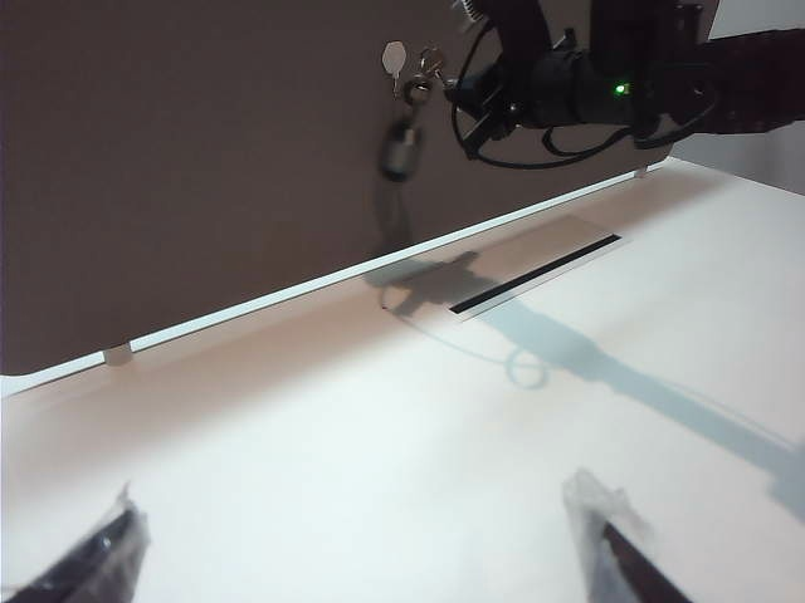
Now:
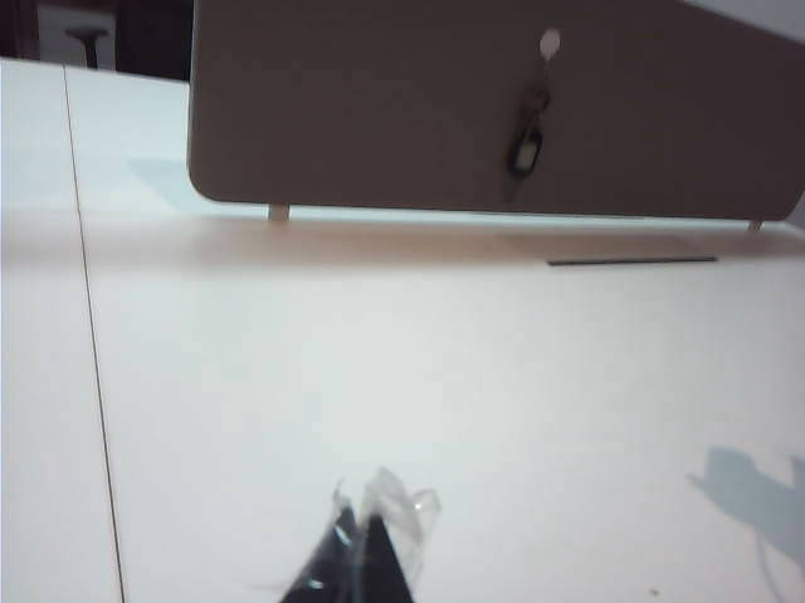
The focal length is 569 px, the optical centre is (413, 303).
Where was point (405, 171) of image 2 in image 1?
[264, 253]
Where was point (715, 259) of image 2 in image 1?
[615, 237]
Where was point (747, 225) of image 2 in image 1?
[633, 175]
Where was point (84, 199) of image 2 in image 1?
out of view
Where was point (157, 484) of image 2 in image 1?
out of view
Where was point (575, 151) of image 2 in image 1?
[451, 166]
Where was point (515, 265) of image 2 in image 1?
[418, 328]
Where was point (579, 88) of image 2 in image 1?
[439, 101]
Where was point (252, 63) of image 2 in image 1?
[12, 205]
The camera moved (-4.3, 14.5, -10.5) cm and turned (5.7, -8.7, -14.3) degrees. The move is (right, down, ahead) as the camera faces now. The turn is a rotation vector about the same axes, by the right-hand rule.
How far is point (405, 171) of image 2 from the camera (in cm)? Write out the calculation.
Match in image 1: (264, 253)
Lens distortion: small
Without the rotation = (264, 253) rotated by (-5.7, 8.7, 14.3) degrees = (363, 286)
Shift in y = 286 - 171 = 115 px
Pixels from centre = 286 - 303 = -17 px
Depth = (focal length * move down - pixels from centre * move ahead) / shift = (569 * 14.5 - (-17) * (-10.5)) / 115 = (8250.5 - 178.5) / 115 = 8072 / 115 = 70.2 cm
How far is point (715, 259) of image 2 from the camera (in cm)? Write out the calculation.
Match in image 1: (615, 237)
Lens distortion: small
Without the rotation = (615, 237) rotated by (-5.7, 8.7, 14.3) degrees = (721, 357)
Shift in y = 357 - 259 = 98 px
Pixels from centre = 357 - 303 = 54 px
Depth = (focal length * move down - pixels from centre * move ahead) / shift = (569 * 14.5 - 54 * (-10.5)) / 98 = (8250.5 - (-567)) / 98 = 8817.5 / 98 = 90.0 cm
